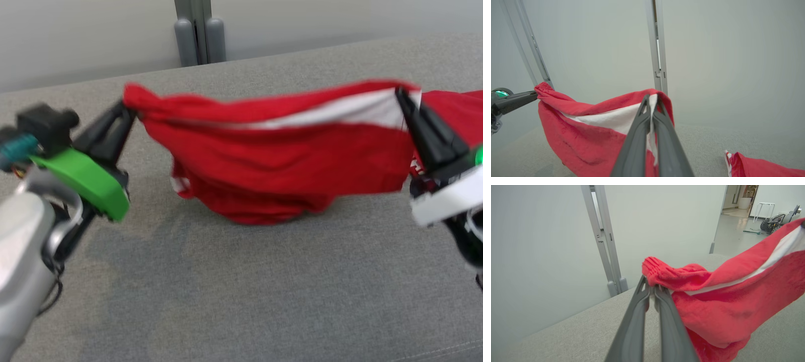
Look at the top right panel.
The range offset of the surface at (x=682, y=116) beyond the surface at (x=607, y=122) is 59.1 cm.
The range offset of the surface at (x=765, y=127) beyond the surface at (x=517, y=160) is 22.7 cm.
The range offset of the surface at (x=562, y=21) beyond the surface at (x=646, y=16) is 19.8 cm.
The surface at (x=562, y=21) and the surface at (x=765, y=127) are 138.8 cm apart.
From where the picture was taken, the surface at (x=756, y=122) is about 60.4 cm away.
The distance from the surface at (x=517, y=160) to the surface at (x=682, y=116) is 74.8 cm.
